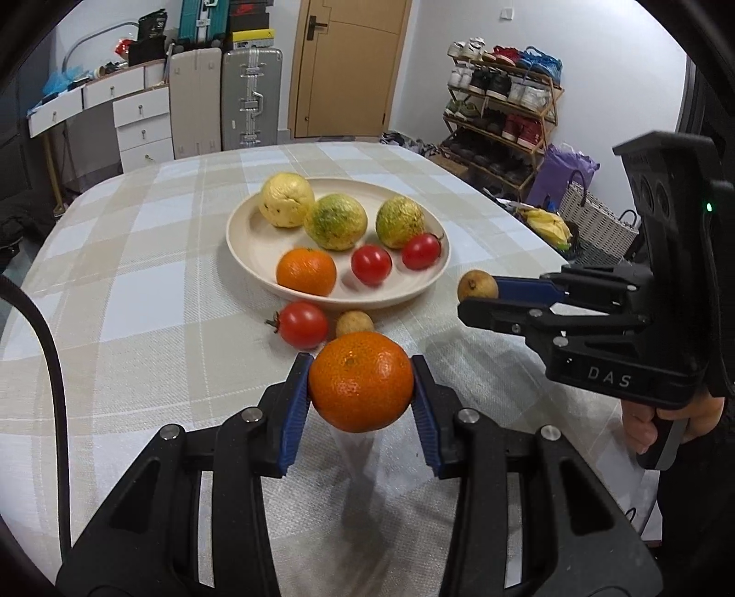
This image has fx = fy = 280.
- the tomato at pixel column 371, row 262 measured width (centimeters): 3
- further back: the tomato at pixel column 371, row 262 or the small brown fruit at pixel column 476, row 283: tomato
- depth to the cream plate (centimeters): 24
